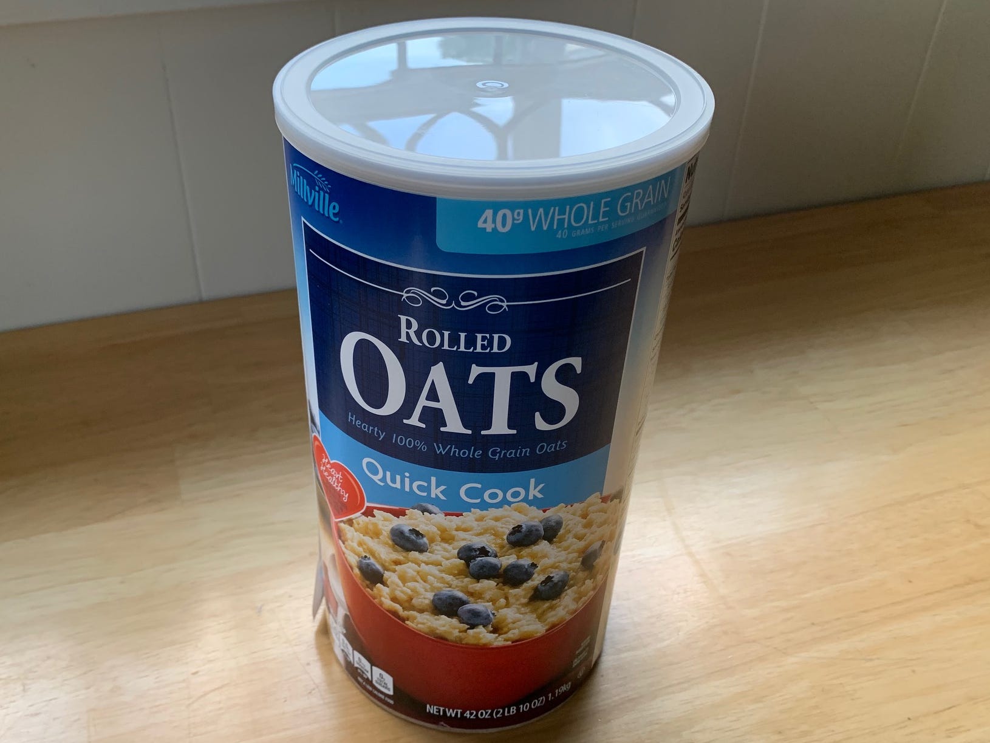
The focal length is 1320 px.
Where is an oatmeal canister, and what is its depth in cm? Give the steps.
Pixel: (482, 340)
Edges: (457, 726), (497, 23)
Span in the image = √((497 - 457)² + (726 - 23)²) = 704 px
True span ≈ 23.5 cm
Distance from the camera = focal length · true span / span in the image = 1320 · 23.5 / 704 = 44.1 cm
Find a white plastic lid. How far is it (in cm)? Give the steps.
Pixel: (493, 107)
Edges: (276, 101), (710, 113)
Span in the image = √((710 - 276)² + (113 - 101)²) = 434 px
True span ≈ 14.2 cm
Distance from the camera = focal length · true span / span in the image = 1320 · 14.2 / 434 = 43.2 cm
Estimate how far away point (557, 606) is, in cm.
48.9
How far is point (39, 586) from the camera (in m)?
0.563
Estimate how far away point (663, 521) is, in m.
0.611
